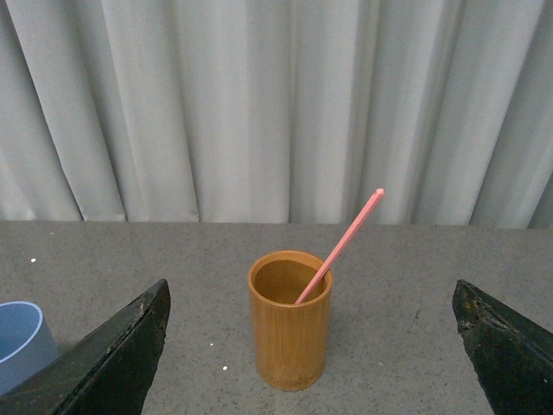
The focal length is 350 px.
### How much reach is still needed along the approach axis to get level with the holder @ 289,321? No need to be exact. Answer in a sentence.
Measured along the approach axis, the fingertips are short of the holder @ 289,321 by 6 inches.

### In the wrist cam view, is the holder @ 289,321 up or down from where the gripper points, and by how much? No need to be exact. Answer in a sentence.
The end-effector-frame vertical offset from the gripper line to the holder @ 289,321 comes out to 7 inches down.

